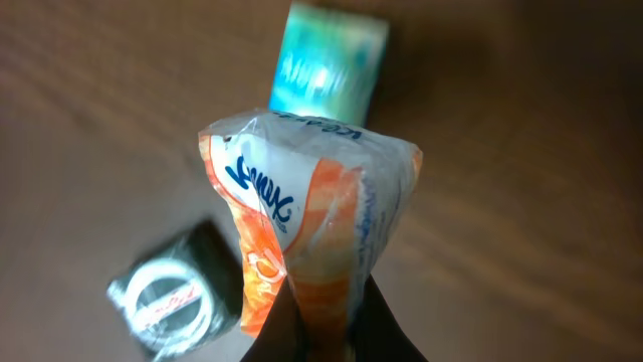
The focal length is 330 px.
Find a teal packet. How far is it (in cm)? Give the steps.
Pixel: (334, 43)
Edges: (280, 55), (377, 74)
Span in the image = √((377 - 280)² + (74 - 55)²) = 99 px
True span ≈ 5.1 cm
Depth = focal length · true span / span in the image = 330 · 5.1 / 99 = 17.0 cm
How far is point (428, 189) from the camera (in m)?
0.197
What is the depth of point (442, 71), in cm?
18.8
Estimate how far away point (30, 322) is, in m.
0.236
